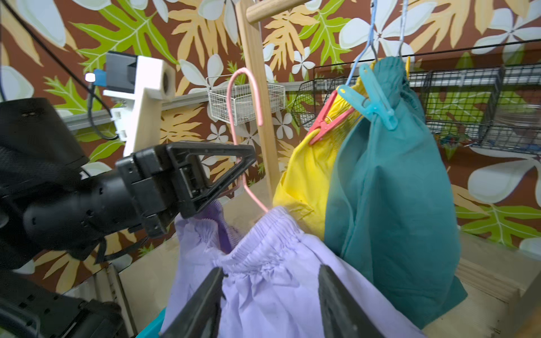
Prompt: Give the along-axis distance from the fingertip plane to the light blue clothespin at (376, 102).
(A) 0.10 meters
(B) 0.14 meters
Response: A

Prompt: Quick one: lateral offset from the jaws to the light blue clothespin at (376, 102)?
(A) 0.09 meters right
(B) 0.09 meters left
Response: A

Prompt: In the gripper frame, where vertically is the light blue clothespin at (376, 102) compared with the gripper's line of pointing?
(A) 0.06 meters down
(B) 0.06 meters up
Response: B

